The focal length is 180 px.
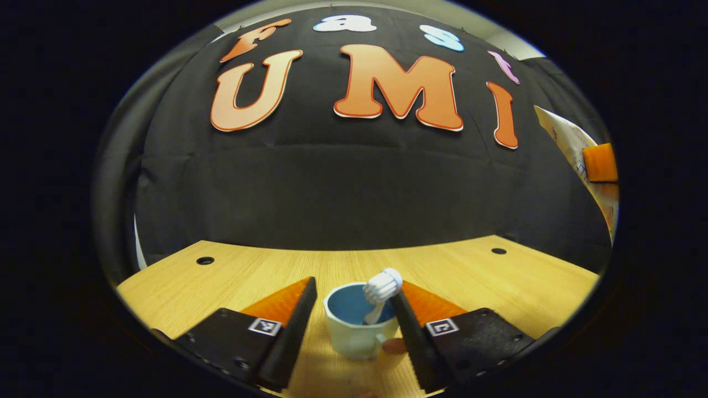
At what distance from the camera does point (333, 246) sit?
1.684 feet

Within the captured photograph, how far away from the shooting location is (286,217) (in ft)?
1.56

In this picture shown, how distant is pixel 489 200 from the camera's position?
527 mm

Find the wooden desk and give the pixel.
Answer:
(232, 276)

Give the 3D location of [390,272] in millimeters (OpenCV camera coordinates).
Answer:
(25, 54, 110)

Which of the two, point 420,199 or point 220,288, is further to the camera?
point 420,199

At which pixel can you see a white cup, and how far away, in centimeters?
(354, 337), 12.0 centimeters

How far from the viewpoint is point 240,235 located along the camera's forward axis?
0.48m

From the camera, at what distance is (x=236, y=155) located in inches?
16.00

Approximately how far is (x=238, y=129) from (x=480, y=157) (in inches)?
30.04

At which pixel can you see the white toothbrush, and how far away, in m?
[381, 286], 0.102 m

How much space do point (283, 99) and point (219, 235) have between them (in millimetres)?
528

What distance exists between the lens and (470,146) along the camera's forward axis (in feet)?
1.47

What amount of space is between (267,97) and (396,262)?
63.6 centimetres

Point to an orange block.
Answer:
(600,163)

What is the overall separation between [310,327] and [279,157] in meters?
0.44

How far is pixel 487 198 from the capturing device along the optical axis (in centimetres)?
52.1

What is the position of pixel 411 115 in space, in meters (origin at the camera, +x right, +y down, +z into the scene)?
(0.163, -0.279, 0.420)

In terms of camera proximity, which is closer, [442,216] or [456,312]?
[456,312]

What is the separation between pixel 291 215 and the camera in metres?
0.47

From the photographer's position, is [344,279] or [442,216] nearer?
[344,279]
